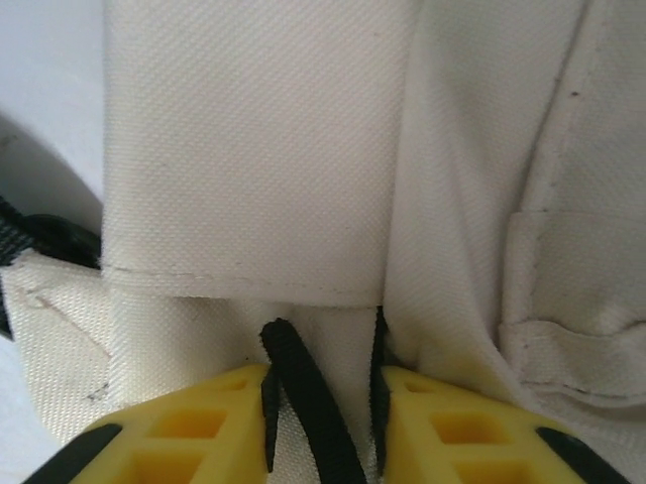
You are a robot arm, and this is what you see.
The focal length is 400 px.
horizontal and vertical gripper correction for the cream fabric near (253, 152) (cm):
left by 1 and up by 6
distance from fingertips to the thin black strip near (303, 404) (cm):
2
